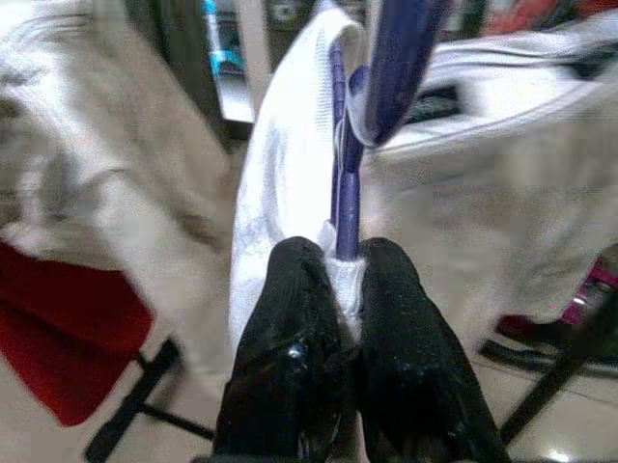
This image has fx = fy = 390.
What's the distance to the spot at pixel column 306, row 231 from the camera position?
Options: 8.1 cm | 11.6 cm | 16.8 cm | 24.2 cm
=> 11.6 cm
Which is nearer to the camera, would you say: the spot at pixel column 143, row 430 or the spot at pixel column 359, row 310?
Options: the spot at pixel column 143, row 430 | the spot at pixel column 359, row 310
=> the spot at pixel column 359, row 310
What's the distance to the spot at pixel column 351, row 150 from the camera position?
Options: 18.8 cm | 40.9 cm | 8.7 cm
=> 8.7 cm
Calculate the distance from the spot at pixel column 351, row 150 to the spot at pixel column 168, row 428.
Options: 195.5 cm | 90.8 cm | 905.8 cm | 420.8 cm
=> 90.8 cm
closer to camera: the spot at pixel column 347, row 386 or the spot at pixel column 168, row 428?
Options: the spot at pixel column 347, row 386 | the spot at pixel column 168, row 428
=> the spot at pixel column 347, row 386
What's the range from the camera to the spot at pixel column 337, row 402?
Options: 6.5 cm | 12.6 cm
=> 6.5 cm
